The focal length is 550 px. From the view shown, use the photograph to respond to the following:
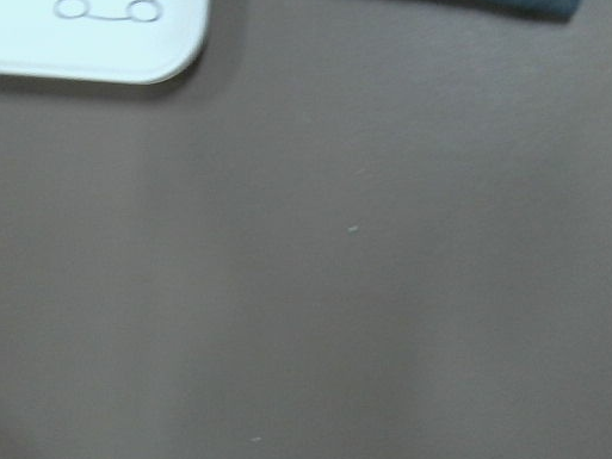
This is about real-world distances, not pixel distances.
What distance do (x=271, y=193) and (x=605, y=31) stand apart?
176mm

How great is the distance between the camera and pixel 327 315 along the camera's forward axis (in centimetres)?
27.1

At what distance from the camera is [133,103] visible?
0.287 metres

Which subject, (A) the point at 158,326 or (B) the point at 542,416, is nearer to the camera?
(B) the point at 542,416

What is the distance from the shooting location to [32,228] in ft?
0.958

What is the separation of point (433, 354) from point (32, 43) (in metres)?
0.256

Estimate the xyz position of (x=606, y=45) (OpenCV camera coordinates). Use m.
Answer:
(0.142, -0.087, 0.260)

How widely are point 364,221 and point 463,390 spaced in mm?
93

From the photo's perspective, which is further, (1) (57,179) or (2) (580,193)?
(1) (57,179)

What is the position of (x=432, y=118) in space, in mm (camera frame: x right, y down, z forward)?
(61, -54, 269)

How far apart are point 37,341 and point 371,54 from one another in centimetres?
22.7

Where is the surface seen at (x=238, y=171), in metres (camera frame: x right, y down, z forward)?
(-0.034, -0.030, 0.279)

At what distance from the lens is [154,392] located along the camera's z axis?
0.280 metres

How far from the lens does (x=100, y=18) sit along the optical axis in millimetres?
280

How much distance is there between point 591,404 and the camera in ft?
0.835

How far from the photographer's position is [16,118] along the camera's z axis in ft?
0.966

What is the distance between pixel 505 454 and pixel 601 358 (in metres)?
0.063

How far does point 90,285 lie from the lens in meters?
0.286

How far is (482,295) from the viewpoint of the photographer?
26.2 cm

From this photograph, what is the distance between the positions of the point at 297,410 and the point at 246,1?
8.16 inches

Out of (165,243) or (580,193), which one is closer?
(580,193)
